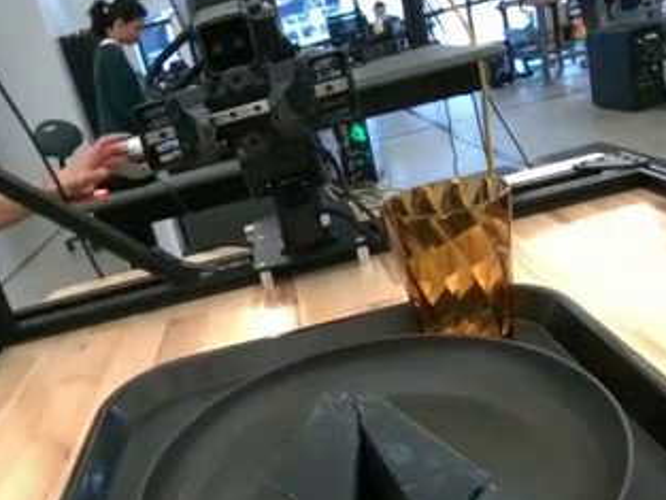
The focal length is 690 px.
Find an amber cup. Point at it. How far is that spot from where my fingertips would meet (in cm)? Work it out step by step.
Where the fingertips would meet: pixel (360, 419), depth ≈ 10.9 cm
Amber cup: pixel (447, 215), depth ≈ 47.4 cm
Ahead = object depth - fingertip depth = 47.4 - 10.9 = 36.5 cm
Right of the fingertips ≈ 9.5 cm
Down from the fingertips ≈ -7.7 cm
Distance = √(ahead² + right² + down²) = √(36.5² + 9.5² + (-7.7)²) = 38.5 cm
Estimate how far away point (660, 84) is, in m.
4.666
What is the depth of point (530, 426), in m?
0.387
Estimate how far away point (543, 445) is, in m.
0.368
